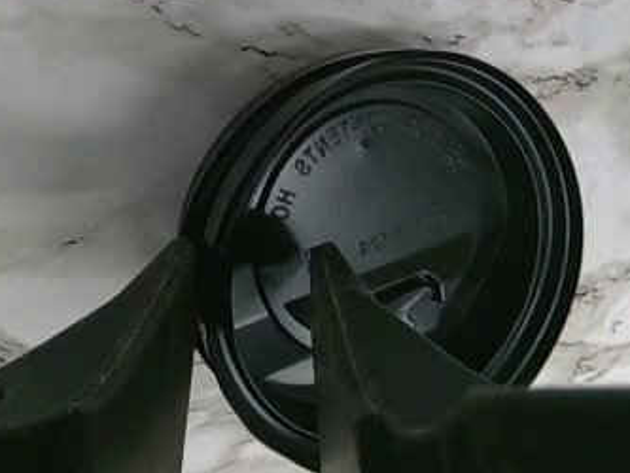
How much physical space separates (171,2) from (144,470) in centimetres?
9.3

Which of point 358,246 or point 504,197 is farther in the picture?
point 504,197

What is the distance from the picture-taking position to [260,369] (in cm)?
15.6

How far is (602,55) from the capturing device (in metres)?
0.200

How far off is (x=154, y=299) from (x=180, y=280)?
0.55 inches

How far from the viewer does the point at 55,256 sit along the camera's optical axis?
171 millimetres

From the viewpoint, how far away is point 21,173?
15.7 cm

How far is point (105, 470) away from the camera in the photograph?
0.262 ft

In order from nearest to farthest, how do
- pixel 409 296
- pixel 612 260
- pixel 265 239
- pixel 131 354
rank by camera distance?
1. pixel 131 354
2. pixel 265 239
3. pixel 409 296
4. pixel 612 260

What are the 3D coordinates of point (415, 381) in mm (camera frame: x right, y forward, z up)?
(11, 82, -15)

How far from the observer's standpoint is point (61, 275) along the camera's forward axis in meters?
0.174

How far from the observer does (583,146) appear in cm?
21.6

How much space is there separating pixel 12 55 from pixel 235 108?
0.050m

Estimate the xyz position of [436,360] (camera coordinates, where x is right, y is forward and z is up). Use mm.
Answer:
(14, 89, -14)

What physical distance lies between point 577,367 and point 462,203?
5.03 inches

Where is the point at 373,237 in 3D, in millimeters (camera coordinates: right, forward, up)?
(13, 163, 0)

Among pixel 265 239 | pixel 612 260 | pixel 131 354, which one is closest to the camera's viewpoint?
pixel 131 354

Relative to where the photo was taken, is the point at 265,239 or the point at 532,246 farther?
the point at 532,246

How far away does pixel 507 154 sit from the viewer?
174 mm

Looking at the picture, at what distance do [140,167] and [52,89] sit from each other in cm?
2.7

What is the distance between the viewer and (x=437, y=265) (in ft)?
0.583

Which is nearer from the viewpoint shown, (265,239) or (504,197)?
(265,239)
